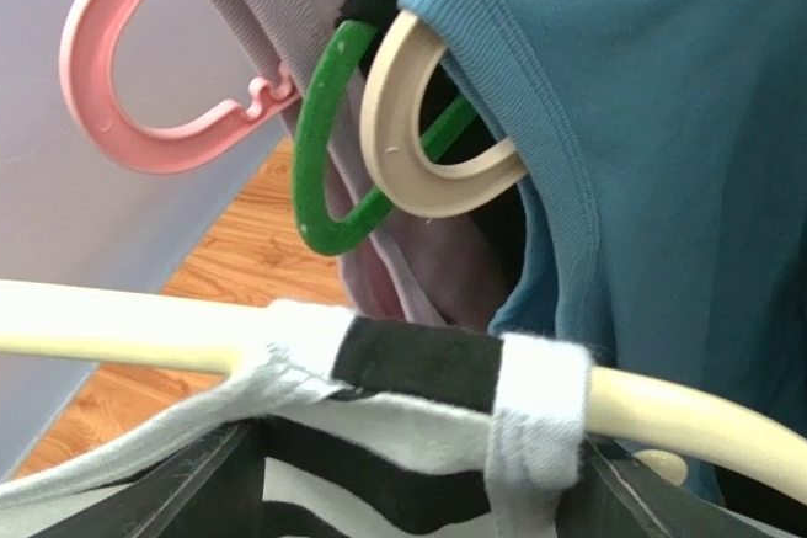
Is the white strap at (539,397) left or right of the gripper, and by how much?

Right 2.1 centimetres

